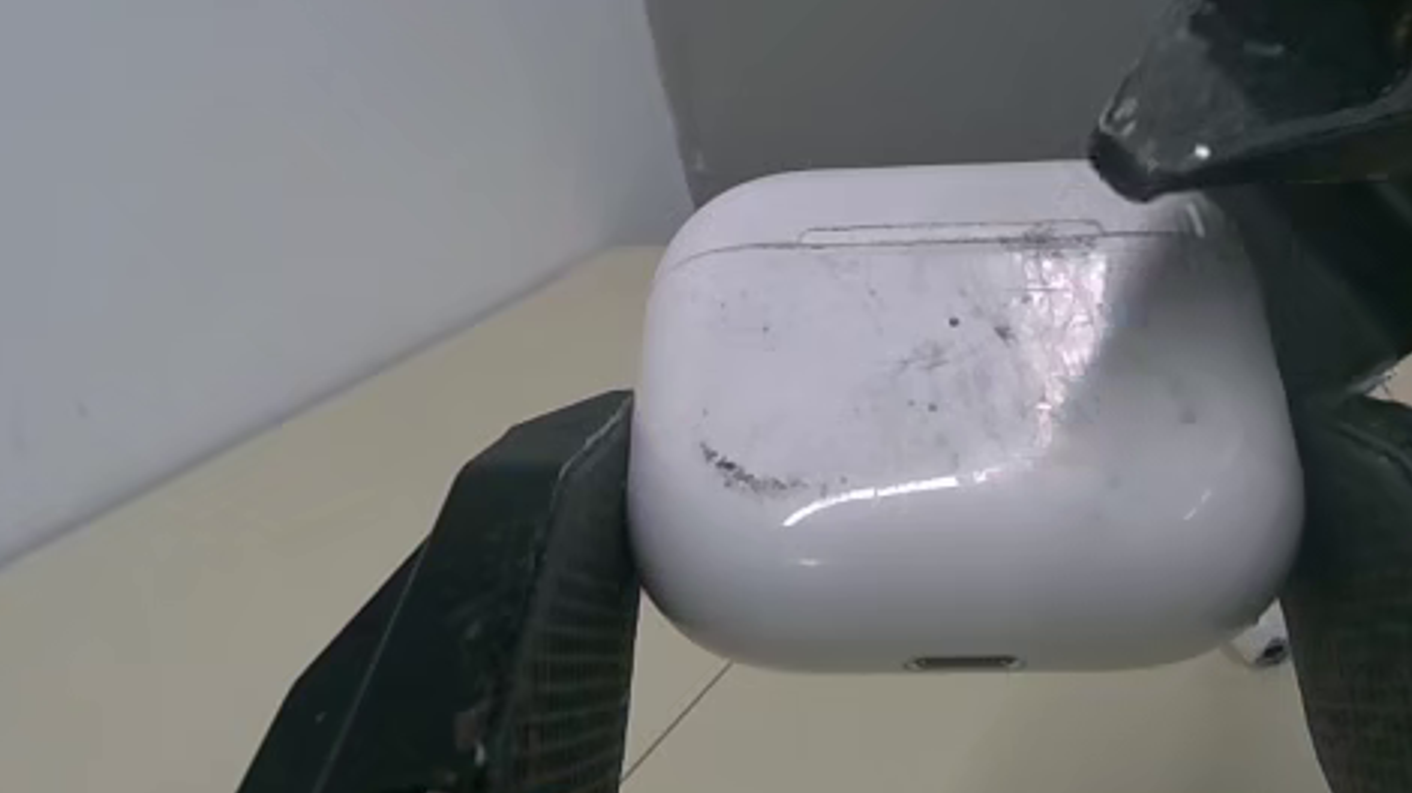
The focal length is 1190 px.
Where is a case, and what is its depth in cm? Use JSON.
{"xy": [962, 458], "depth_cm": 8.4}
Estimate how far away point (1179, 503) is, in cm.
8.1
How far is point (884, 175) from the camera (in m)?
0.101
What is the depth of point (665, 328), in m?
0.093
